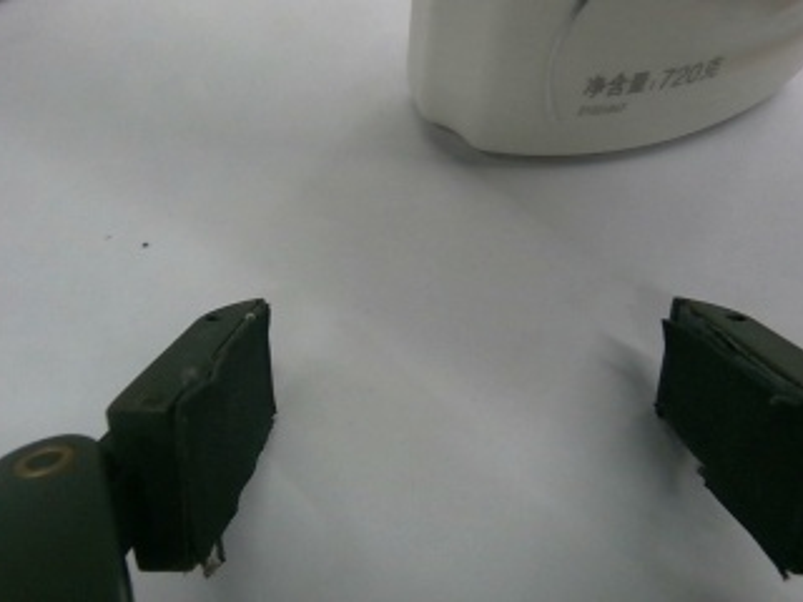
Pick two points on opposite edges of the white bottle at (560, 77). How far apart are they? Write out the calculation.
Physical size ≈ 9.2 cm
Edge pixels: (410, 77), (791, 77)
Size in the image = 791 − 410 = 381 px
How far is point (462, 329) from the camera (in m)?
0.113
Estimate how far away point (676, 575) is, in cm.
9.3
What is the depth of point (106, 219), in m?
0.127
